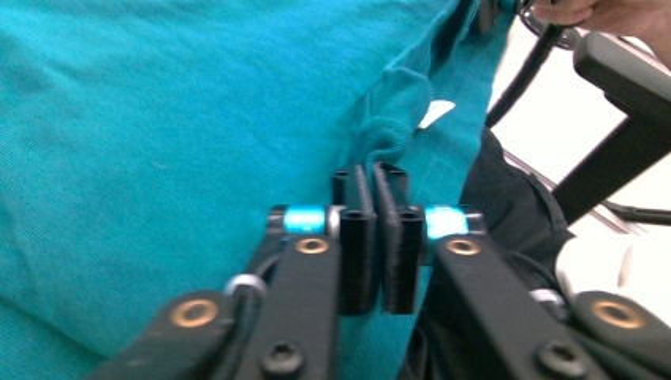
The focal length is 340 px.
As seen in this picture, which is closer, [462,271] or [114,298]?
[462,271]

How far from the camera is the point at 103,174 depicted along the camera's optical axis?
120 millimetres

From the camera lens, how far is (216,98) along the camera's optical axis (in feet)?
0.50

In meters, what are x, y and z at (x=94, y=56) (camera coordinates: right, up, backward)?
(-0.102, 0.057, -0.145)

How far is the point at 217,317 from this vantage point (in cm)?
5.7

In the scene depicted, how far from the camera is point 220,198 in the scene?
0.426 feet

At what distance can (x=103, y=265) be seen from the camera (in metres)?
0.11

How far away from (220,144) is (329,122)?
5.1cm

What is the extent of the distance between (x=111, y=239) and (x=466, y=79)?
0.19 m

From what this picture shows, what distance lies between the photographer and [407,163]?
16.4 cm

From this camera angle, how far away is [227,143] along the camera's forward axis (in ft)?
0.47

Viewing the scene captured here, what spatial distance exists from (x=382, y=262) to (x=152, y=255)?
78 mm

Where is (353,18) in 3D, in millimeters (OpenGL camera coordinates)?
(12, 99, -198)

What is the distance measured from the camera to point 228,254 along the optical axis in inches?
4.65

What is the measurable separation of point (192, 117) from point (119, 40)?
0.174 ft

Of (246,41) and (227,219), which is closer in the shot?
(227,219)

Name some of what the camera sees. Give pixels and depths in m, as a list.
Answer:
- shirt (159,119): 0.138 m

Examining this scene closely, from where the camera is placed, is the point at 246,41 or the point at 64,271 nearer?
the point at 64,271
